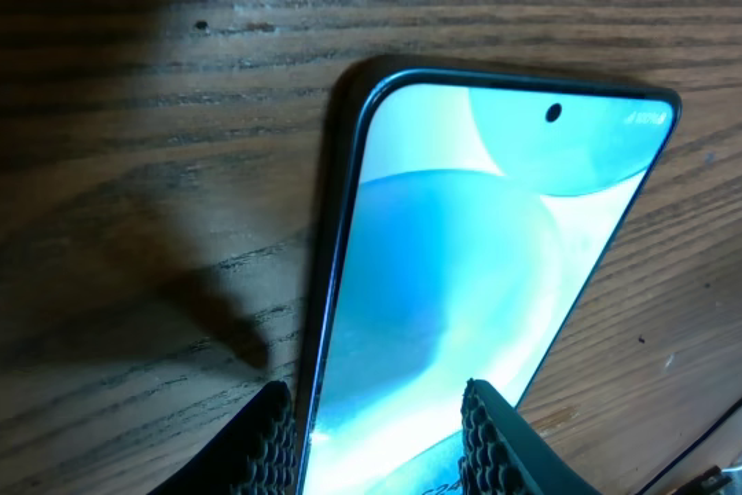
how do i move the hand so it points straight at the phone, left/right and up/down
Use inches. Right: 0.9 in / up: 2.0 in.
